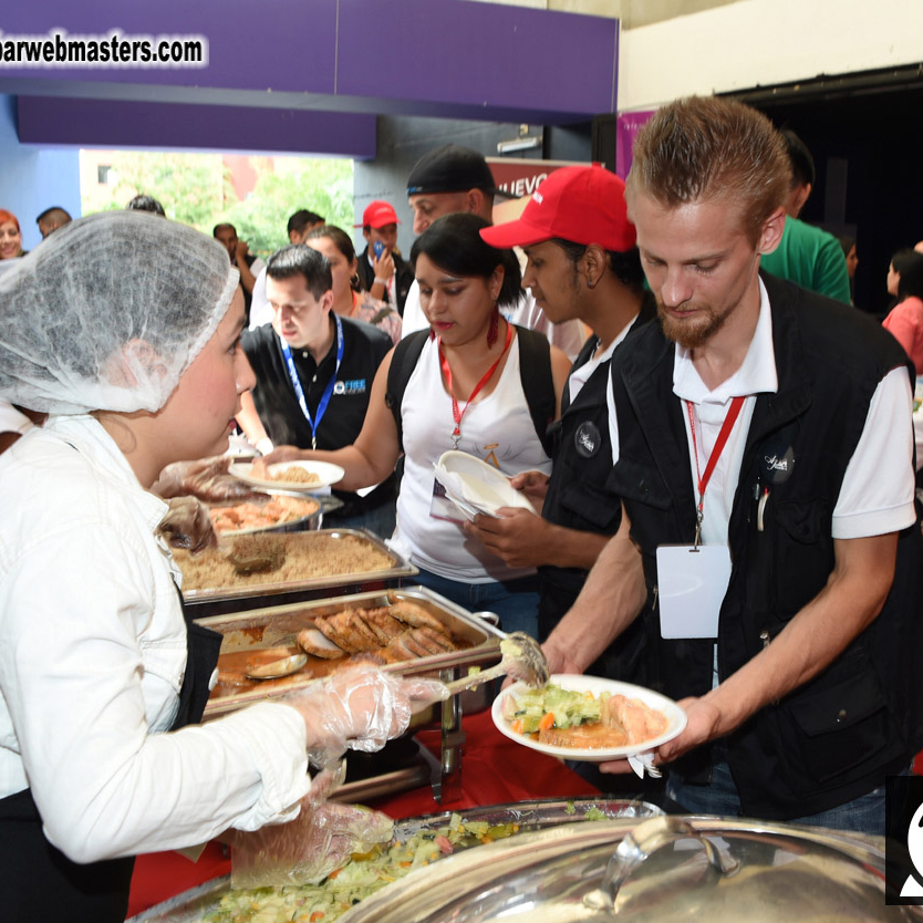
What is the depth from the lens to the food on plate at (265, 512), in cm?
292.2
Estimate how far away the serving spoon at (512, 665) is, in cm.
146.2
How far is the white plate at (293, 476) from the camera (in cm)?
298.2
